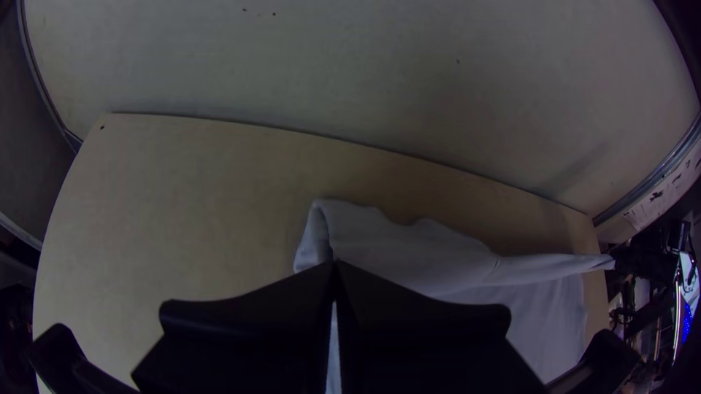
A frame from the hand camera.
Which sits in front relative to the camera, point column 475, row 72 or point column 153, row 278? It's point column 153, row 278.
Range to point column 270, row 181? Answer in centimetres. It's about 25.6 centimeters away.
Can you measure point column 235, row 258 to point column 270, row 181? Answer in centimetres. ~8.8 centimeters
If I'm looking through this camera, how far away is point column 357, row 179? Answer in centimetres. Roughly 28.9 centimeters from the viewpoint.
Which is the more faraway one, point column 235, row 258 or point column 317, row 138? My answer is point column 317, row 138.
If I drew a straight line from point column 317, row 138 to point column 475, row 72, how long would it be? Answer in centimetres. About 20.5 centimeters.
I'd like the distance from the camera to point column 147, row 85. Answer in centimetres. I'd say 22.7 centimeters.
